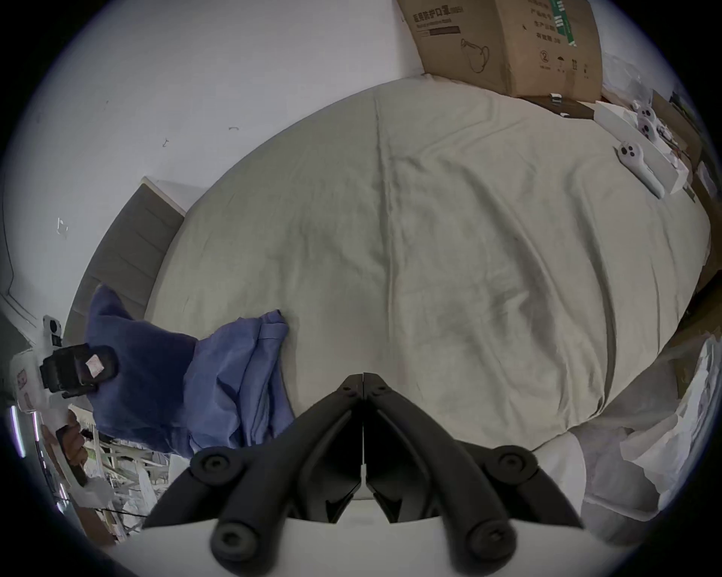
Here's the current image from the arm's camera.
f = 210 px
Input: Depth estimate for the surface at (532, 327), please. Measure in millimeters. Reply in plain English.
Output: The photo places the surface at (532, 327) at a depth of 135 mm.
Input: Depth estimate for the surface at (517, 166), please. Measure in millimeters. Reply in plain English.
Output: The surface at (517, 166) has a depth from the camera of 206 mm.
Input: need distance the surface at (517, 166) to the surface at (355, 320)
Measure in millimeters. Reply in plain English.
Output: A string stretched from the surface at (517, 166) to the surface at (355, 320) would measure 292 mm.
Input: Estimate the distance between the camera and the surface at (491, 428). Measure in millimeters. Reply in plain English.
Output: From the lens, the surface at (491, 428) is about 117 mm away.
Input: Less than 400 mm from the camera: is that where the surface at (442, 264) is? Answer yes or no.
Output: yes
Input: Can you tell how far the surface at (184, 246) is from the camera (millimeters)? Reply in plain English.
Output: In this image, the depth of the surface at (184, 246) is roughly 590 mm.
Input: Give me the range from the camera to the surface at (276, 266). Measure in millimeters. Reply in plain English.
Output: Relative to the camera, the surface at (276, 266) sits at a depth of 291 mm.
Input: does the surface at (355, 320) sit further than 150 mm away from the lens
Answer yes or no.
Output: yes
